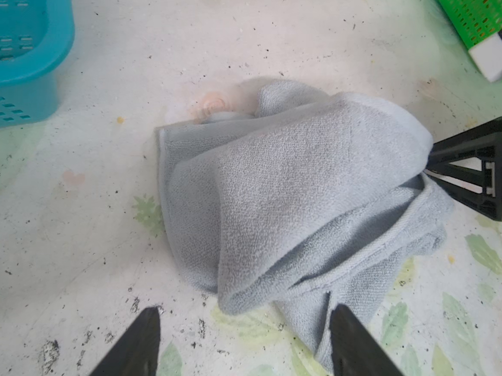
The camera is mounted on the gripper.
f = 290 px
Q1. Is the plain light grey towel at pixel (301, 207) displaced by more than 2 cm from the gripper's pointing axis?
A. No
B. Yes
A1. B

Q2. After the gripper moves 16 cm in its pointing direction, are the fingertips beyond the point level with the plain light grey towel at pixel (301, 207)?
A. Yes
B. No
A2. A

